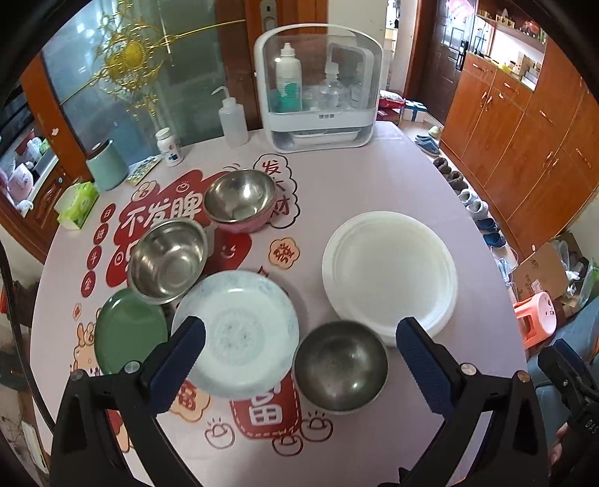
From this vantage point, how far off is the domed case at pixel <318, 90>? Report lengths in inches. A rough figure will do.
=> About 16 inches.
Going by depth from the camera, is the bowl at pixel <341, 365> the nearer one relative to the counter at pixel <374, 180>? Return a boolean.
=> True
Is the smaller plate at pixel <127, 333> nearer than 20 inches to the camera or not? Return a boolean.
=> True
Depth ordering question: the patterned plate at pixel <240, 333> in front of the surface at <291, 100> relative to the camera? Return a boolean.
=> True
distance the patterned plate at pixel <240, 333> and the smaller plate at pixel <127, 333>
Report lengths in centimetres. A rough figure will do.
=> About 21 centimetres.
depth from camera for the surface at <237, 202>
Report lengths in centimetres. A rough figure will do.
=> About 38 centimetres.
